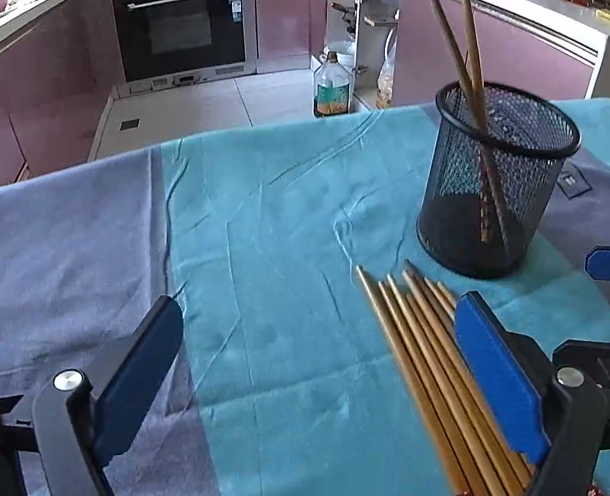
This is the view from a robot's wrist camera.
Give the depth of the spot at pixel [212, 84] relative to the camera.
The distance from the camera to the spot at pixel [212, 84] is 2165 millimetres.
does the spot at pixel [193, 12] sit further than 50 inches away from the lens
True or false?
True.
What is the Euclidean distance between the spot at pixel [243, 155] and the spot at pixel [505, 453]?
The 3D distance between the spot at pixel [243, 155] and the spot at pixel [505, 453] comes to 285 millimetres.
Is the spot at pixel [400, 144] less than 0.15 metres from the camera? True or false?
False.
